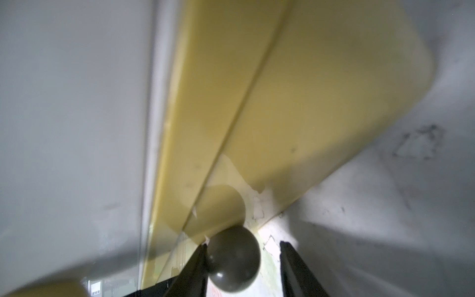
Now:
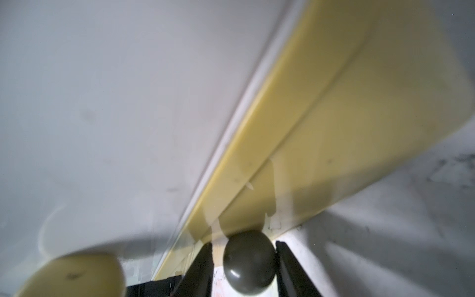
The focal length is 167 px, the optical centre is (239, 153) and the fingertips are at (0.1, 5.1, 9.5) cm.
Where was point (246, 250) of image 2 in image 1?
[228, 248]
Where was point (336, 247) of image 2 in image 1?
[316, 230]
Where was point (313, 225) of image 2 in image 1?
[293, 210]
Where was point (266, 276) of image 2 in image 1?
[250, 271]
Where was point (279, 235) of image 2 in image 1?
[263, 225]
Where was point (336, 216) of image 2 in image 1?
[314, 200]
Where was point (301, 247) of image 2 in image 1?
[284, 233]
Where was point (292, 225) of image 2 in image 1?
[274, 213]
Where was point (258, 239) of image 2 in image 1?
[239, 235]
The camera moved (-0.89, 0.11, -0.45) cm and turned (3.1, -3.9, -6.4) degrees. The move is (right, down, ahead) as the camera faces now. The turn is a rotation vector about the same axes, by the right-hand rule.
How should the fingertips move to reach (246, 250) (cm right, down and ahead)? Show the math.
Same point in image 1: (228, 248)
Lens distortion: small
With the camera's turn undone = (228, 248) rotated by (-3.1, 3.9, 6.4) degrees = (228, 259)
Parallax in x = 228 - 246 = -18 px
Pixels from centre = 228 - 239 = -11 px
Depth = (focal length * move right - pixels from centre * move ahead) / parallax = (167 * (-0.89) - (-11) * (-0.45)) / (-18) = (-148.63 - 4.95) / (-18) = -153.58 / (-18) = 8.5 cm
Right of the camera ≈ 0.4 cm
Down from the camera ≈ 4.6 cm
Offset = (right, down, depth) - fingertips = (0.4, 4.6, 8.5) - (0.1, 5.1, 9.5) = (0.3, -0.5, -1.0) cm
Between the fingers? yes
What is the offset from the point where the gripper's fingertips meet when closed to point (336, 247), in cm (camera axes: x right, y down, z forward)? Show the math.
Same point in image 1: (316, 230)
Lens distortion: small
With the camera's turn undone = (316, 230) rotated by (-3.1, 3.9, 6.4) degrees = (322, 253)
Parallax in x = 322 - 336 = -14 px
Pixels from centre = 322 - 239 = 83 px
Depth = (focal length * move right - pixels from centre * move ahead) / parallax = (167 * (-0.89) - 83 * (-0.45)) / (-14) = (-148.63 - (-37.35)) / (-14) = -111.28 / (-14) = 7.9 cm
Right of the camera ≈ 4.6 cm
Down from the camera ≈ 4.1 cm
Offset = (right, down, depth) - fingertips = (4.6, 4.1, 7.9) - (0.1, 5.1, 9.5) = (4.5, -1.0, -1.6) cm
Between the fingers? maybe
